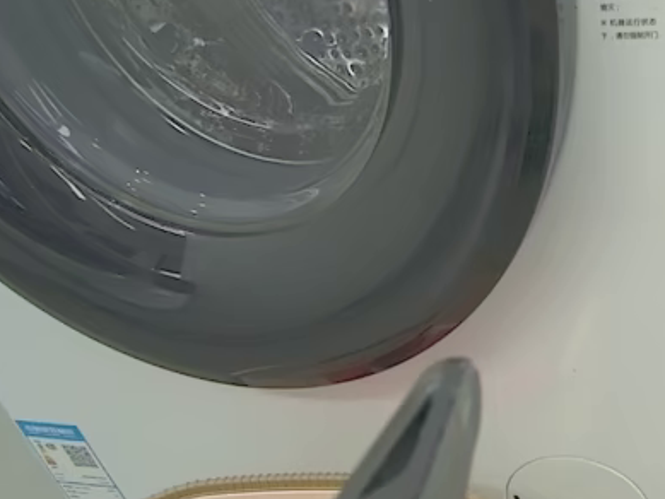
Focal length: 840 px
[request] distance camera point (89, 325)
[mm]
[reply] 608 millimetres.
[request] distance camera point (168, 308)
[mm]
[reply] 568 millimetres.
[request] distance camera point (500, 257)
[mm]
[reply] 427 millimetres.
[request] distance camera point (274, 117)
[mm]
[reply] 549 millimetres.
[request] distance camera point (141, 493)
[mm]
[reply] 758 millimetres.
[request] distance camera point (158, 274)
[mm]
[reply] 569 millimetres.
